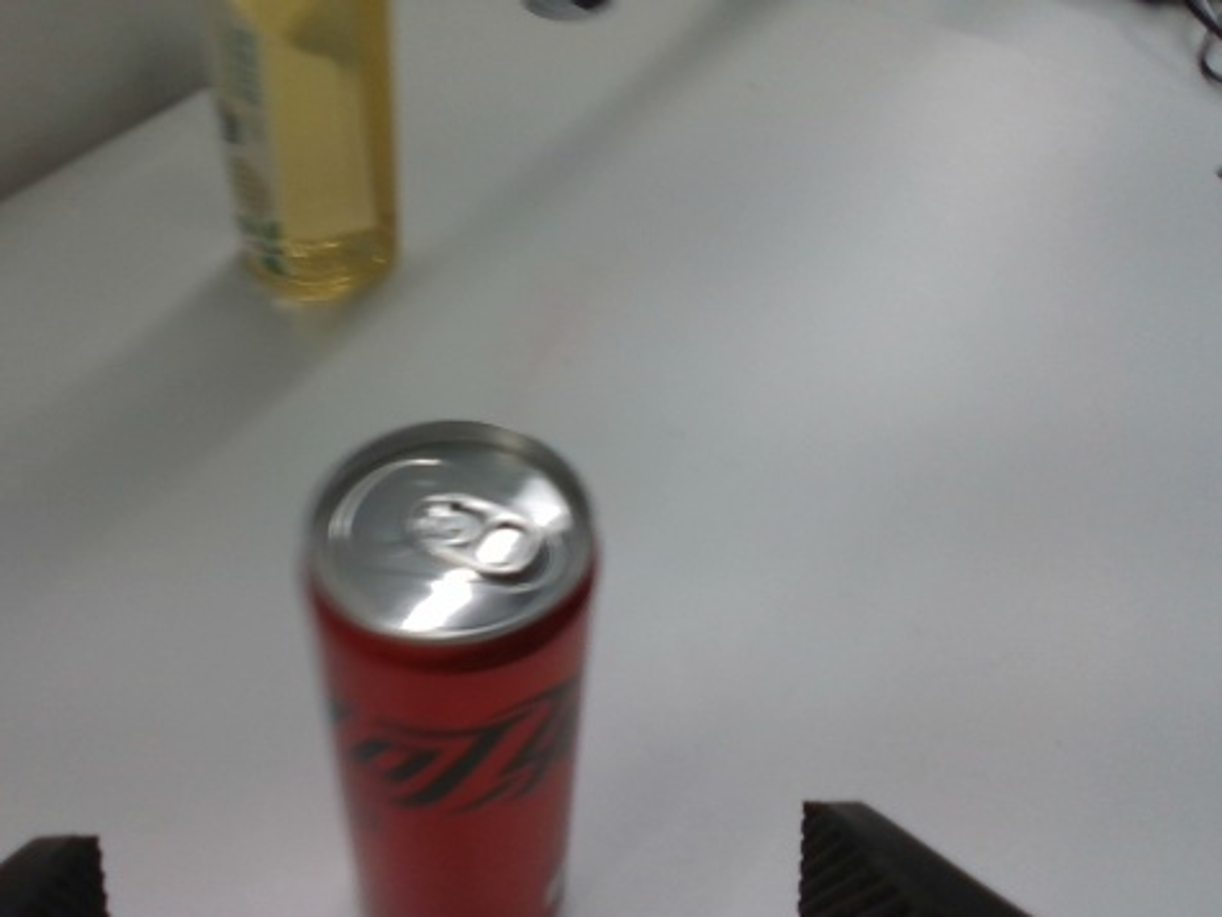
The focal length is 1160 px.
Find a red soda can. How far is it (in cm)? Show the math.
Pixel: (450, 674)
Opposite edges: (324, 672), (584, 672)
Size in pixels = 584 - 324 = 260 px
True size ≈ 4.5 cm
Distance = focal length · true size / size in pixels = 1160 · 4.5 / 260 = 20.1 cm
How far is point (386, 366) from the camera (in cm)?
40.8
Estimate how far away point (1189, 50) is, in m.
0.554
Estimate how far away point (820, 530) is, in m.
0.357
